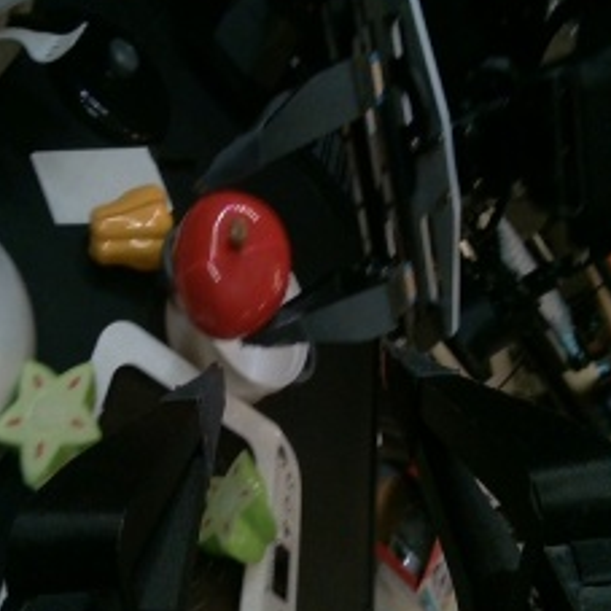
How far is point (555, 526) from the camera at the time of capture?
7.2cm

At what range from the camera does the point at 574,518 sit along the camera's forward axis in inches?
2.84

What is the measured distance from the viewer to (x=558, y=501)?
7.2 cm

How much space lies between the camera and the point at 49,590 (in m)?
0.07

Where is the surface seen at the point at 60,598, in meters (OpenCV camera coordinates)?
(-0.040, 0.036, 0.067)

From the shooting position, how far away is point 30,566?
67 mm

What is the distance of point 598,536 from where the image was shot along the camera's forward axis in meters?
0.07

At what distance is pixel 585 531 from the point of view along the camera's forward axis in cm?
7.2

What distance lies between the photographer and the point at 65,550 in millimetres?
67

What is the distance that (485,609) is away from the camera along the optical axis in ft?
0.33
